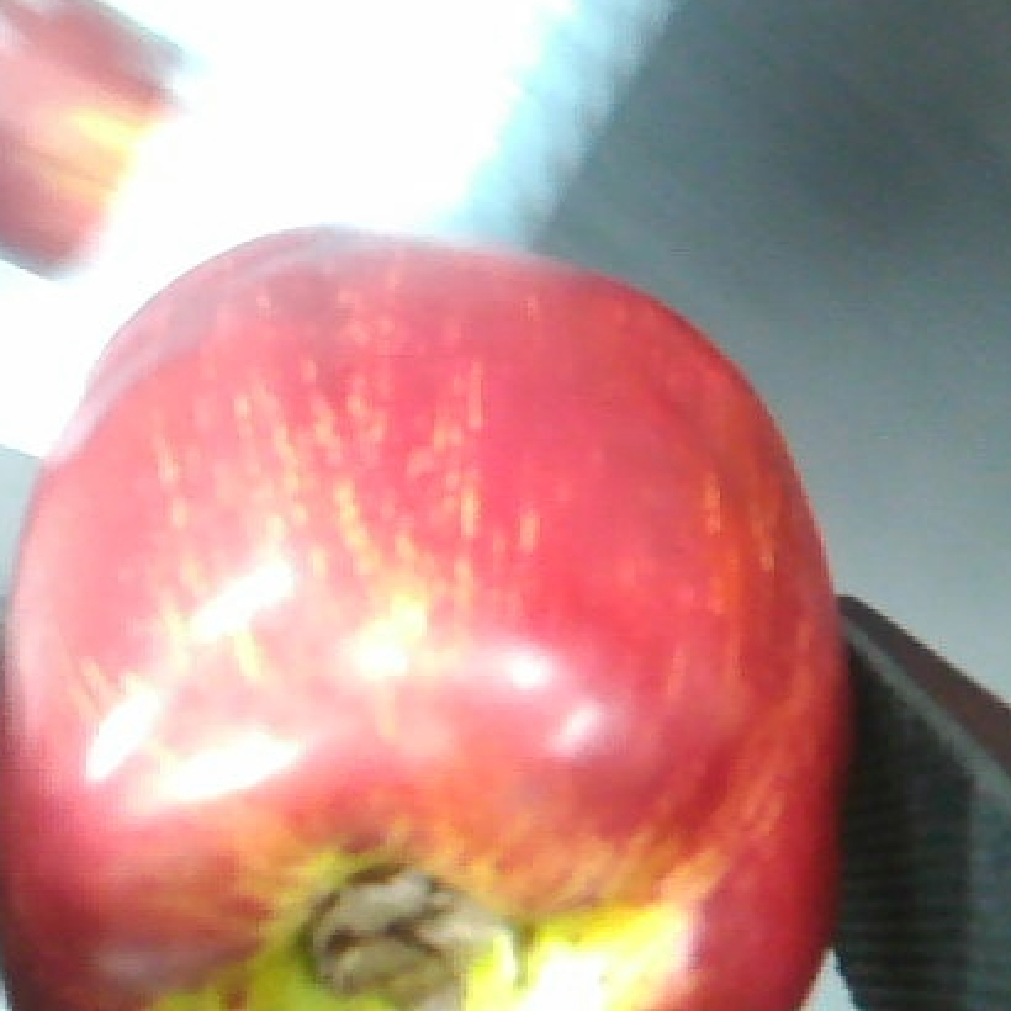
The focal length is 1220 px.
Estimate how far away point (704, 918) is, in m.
0.085
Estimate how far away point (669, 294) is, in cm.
30.9
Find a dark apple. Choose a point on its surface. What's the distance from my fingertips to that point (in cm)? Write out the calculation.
Where the fingertips would meet: at (417, 686), depth ≈ 12.0 cm
Dark apple: at (422, 691), depth ≈ 8.4 cm
Forward = object depth - fingertip depth = 8.4 - 12.0 = -3.6 cm
Right of the fingertips ≈ 0.0 cm
Down from the fingertips ≈ -0.9 cm
Straight-line distance = √(forward² + right² + down²) = √((-3.6)² + 0.0² + (-0.9)²) = 3.7 cm
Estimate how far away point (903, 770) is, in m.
0.092
